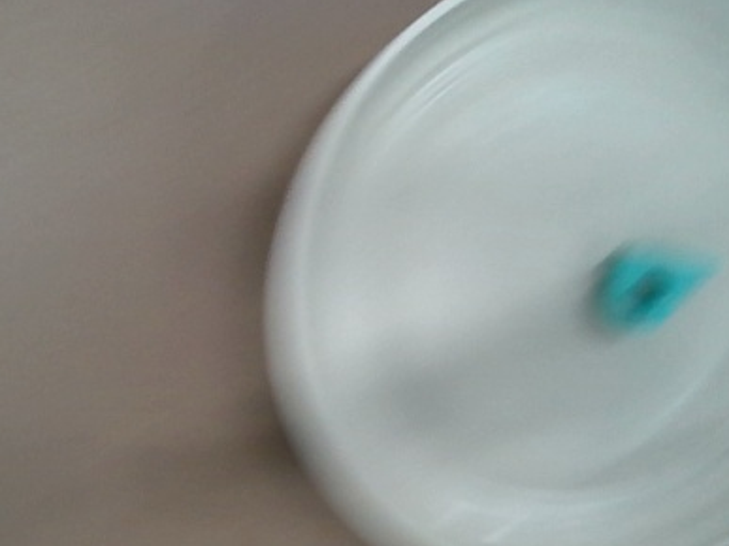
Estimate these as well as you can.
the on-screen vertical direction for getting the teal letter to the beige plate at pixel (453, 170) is up
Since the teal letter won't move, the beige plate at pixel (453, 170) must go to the right in the image to meet it.
